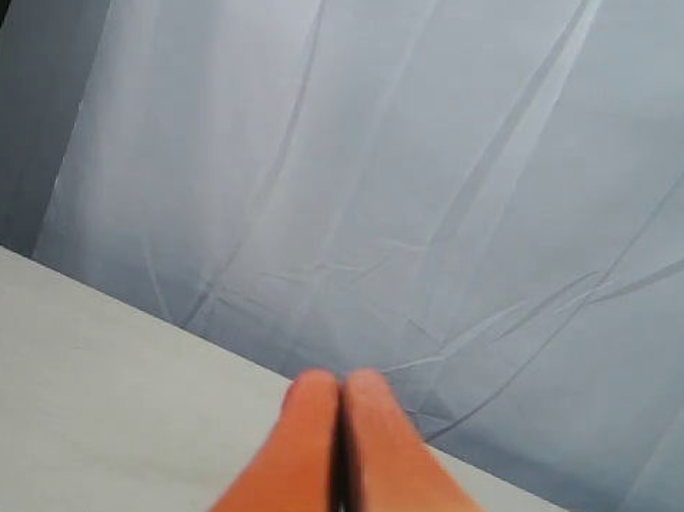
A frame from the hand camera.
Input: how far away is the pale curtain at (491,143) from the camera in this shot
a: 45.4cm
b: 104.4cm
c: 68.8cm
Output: c
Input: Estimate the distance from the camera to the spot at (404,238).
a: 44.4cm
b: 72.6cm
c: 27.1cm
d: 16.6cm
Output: b
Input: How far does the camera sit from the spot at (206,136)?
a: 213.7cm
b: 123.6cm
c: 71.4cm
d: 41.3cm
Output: c
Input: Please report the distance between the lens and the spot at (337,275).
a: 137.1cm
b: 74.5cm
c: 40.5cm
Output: b
